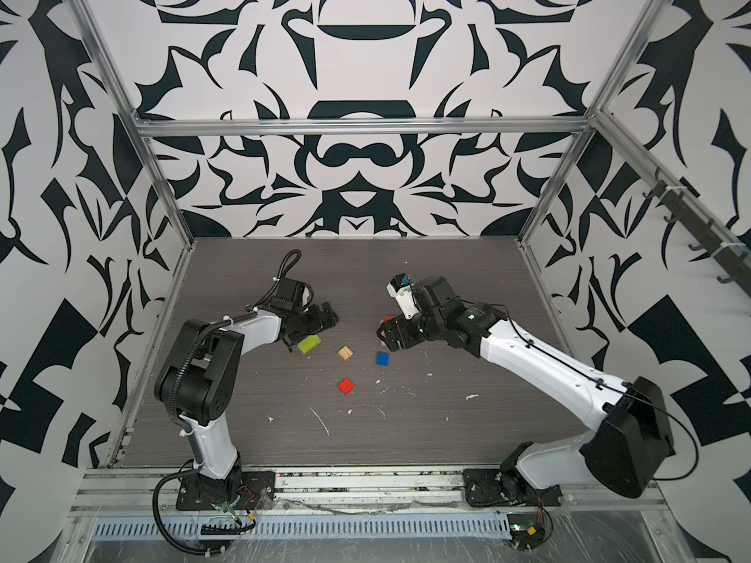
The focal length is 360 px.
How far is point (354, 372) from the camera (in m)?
0.931
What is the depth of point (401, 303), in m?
0.743
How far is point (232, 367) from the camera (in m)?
0.528
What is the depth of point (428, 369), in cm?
93.7
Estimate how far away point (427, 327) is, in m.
0.676
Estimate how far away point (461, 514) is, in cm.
72.6
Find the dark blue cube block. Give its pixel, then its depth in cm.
(384, 359), 94.9 cm
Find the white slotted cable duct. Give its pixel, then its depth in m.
(412, 525), 0.716 m
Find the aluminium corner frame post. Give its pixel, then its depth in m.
(176, 209), 1.167 m
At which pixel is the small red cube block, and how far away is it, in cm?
(346, 386), 89.6 cm
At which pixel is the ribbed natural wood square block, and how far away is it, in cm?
(345, 352), 94.9 cm
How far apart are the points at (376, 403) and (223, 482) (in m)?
0.389
